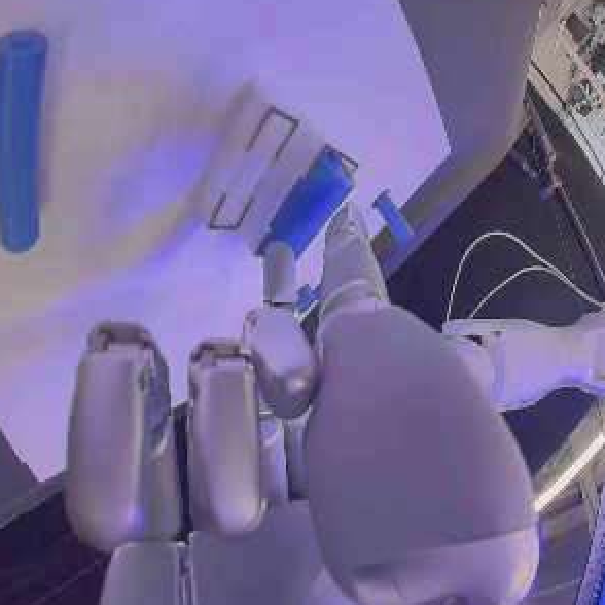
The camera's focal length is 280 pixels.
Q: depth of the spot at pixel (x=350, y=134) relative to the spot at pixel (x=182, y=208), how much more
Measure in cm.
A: About 3.8 centimetres.
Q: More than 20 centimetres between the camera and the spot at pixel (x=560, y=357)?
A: Yes.
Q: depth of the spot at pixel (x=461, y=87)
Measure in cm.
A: Roughly 19.0 centimetres from the viewpoint.
